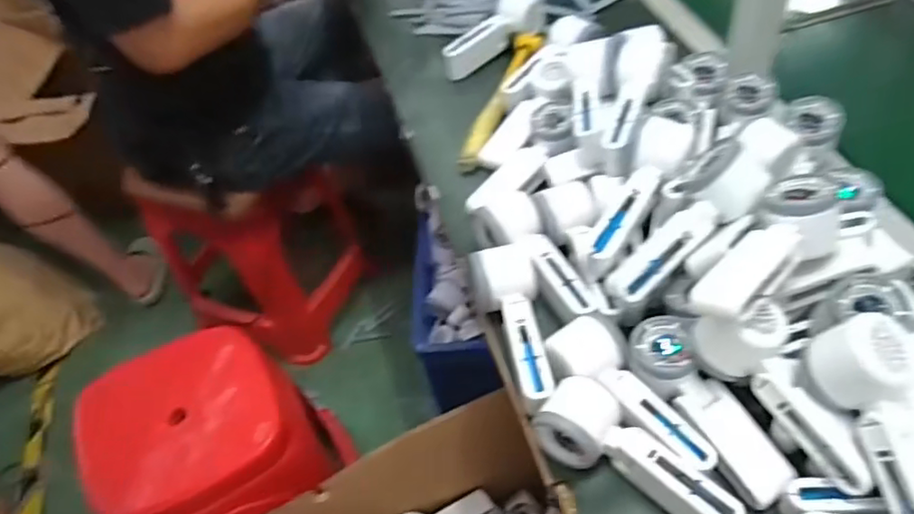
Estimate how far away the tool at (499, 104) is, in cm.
78.4
